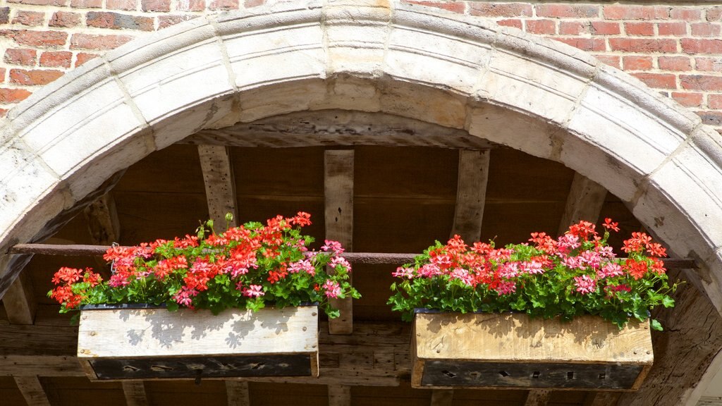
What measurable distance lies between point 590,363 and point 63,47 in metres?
2.25

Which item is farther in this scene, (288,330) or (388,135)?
(388,135)

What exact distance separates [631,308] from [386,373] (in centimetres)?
203

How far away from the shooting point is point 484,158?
3.79 m

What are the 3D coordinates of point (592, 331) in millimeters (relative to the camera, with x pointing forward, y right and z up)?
(2809, 772, -429)

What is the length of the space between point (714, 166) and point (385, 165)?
1.53 metres

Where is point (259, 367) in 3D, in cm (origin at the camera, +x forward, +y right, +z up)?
(287, -34, -56)

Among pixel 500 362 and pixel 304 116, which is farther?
pixel 304 116

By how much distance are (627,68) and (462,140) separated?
2.26ft

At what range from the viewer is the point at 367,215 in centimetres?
427

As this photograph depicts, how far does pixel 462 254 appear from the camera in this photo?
2.88 metres

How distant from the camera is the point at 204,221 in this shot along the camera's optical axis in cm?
436

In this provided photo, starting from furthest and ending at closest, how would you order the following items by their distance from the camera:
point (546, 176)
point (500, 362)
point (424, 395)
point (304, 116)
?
point (424, 395), point (546, 176), point (304, 116), point (500, 362)

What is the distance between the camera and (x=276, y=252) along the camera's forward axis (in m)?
2.85

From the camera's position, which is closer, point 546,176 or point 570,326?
point 570,326

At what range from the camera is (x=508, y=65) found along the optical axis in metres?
3.16

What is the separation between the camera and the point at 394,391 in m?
5.02

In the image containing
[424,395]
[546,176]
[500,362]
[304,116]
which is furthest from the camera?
[424,395]

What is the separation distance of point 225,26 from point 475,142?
1077 millimetres

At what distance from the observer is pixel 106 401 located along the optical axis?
204 inches

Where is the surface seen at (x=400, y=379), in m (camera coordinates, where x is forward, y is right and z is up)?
(4.68, 0.22, -0.98)

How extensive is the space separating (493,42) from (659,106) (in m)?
0.65

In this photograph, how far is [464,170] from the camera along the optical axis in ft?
12.6
